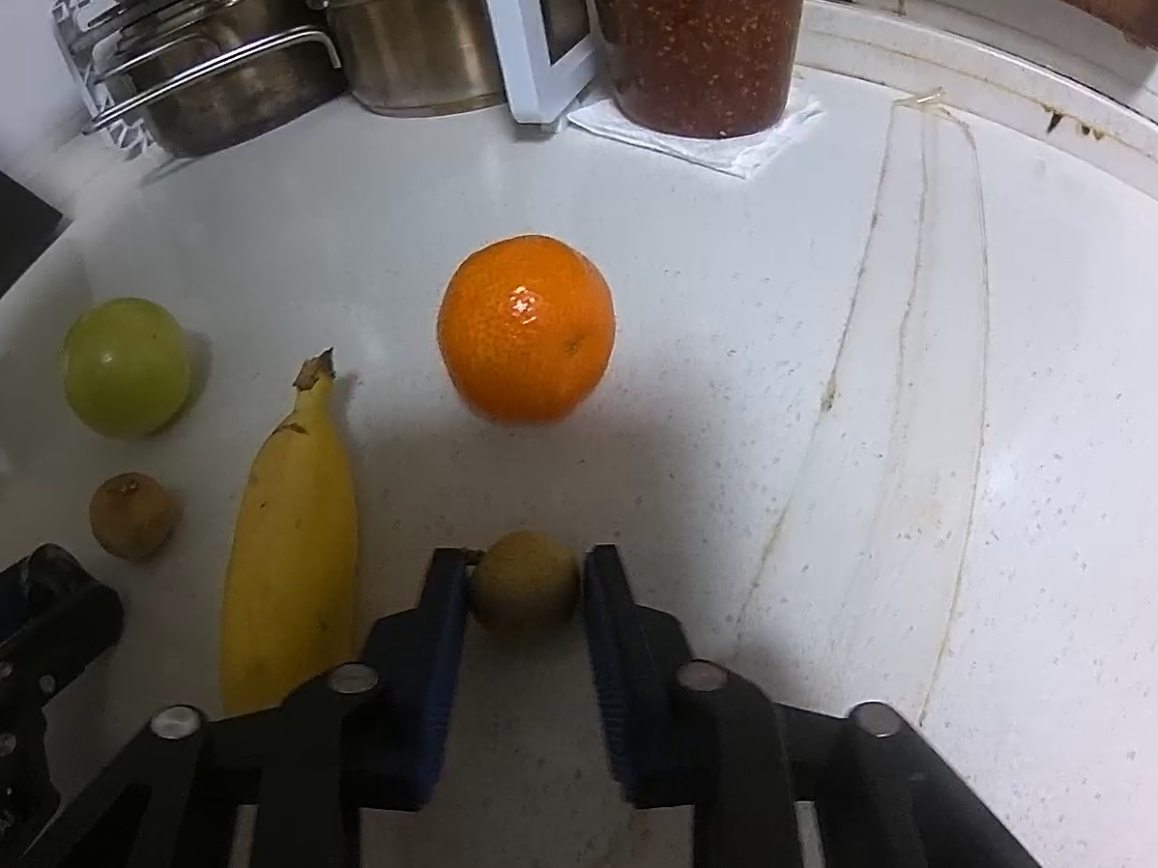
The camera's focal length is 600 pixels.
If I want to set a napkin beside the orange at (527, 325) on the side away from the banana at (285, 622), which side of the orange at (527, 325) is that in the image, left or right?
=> right
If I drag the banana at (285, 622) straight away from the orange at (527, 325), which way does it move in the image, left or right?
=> left
